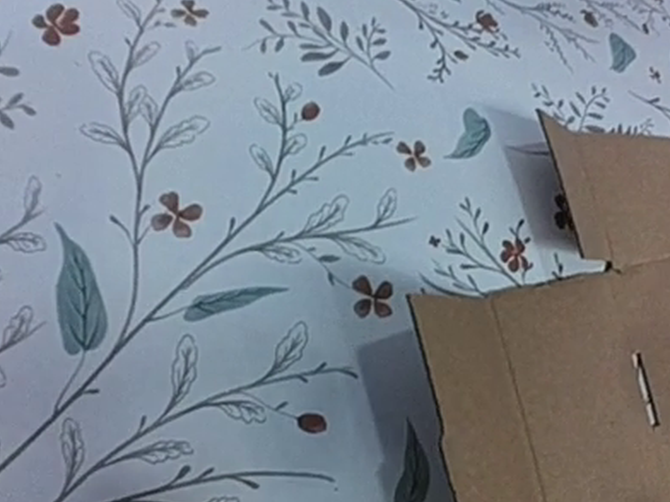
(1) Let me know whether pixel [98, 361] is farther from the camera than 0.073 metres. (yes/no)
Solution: Yes.
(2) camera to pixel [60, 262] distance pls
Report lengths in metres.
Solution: Somewhere near 0.146 metres.
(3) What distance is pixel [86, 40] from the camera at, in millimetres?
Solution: 170 millimetres, roughly.
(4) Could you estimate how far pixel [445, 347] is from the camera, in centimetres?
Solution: It's roughly 15.4 centimetres from the lens.
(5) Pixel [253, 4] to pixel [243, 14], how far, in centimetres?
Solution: Somewhere around 0.7 centimetres.
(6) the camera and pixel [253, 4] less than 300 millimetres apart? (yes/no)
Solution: Yes.
